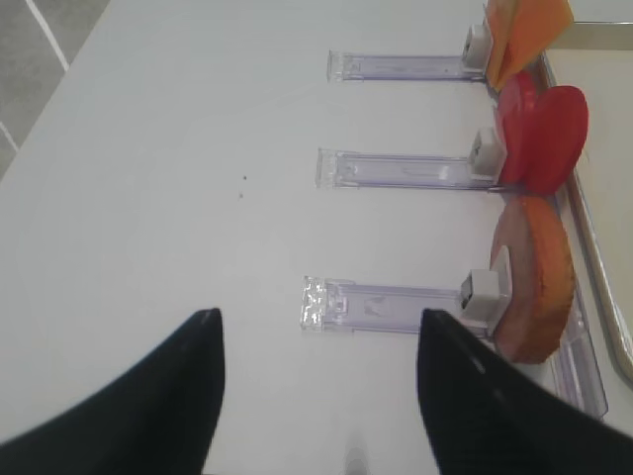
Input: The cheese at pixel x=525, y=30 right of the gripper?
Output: yes
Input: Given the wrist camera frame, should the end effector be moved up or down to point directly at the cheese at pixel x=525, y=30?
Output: up
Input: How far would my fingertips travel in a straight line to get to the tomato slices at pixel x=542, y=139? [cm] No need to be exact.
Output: approx. 27 cm
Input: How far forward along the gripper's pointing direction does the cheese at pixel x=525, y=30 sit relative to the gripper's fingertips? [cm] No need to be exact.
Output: approx. 35 cm
